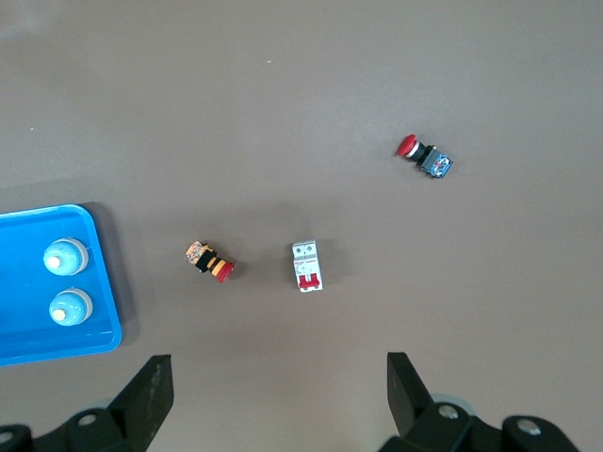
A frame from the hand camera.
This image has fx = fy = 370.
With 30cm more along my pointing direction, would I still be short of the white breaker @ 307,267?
yes
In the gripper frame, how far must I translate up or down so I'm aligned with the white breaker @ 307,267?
4.6cm down
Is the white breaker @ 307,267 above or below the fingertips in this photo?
above
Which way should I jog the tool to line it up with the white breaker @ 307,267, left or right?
right
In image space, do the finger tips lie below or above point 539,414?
above
